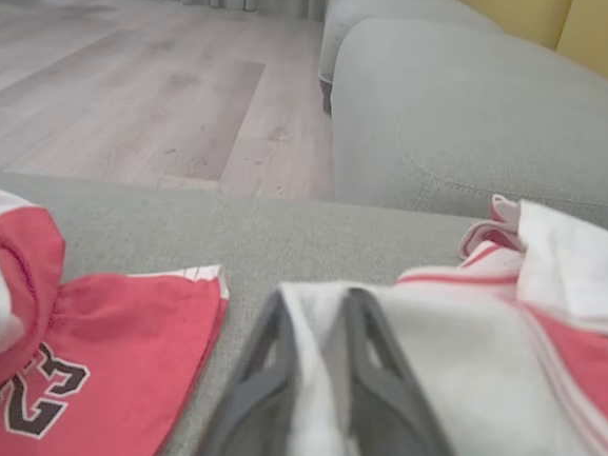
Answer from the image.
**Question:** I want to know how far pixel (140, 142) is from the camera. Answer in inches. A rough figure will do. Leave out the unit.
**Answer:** 53

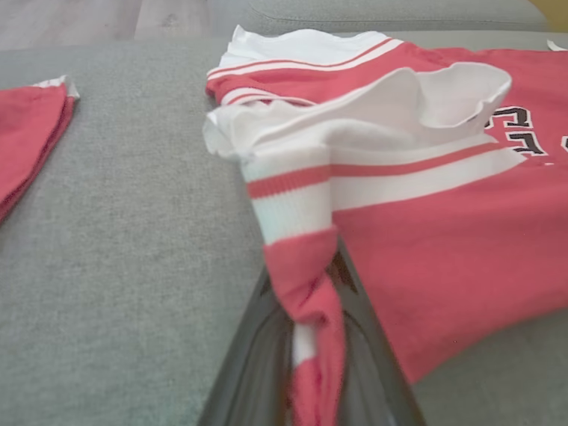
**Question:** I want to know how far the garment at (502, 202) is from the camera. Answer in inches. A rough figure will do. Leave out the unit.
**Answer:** 6

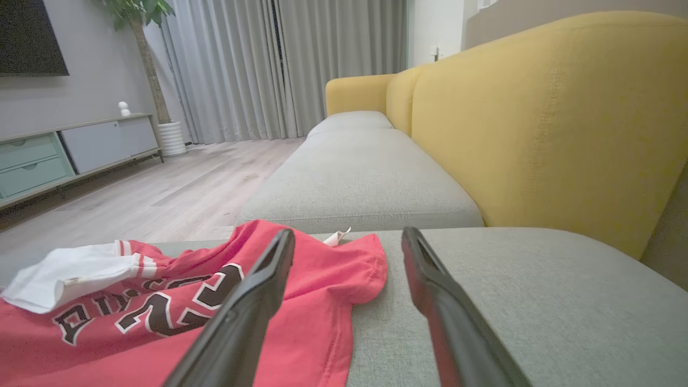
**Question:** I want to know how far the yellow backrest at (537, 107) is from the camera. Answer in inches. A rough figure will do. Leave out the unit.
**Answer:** 17

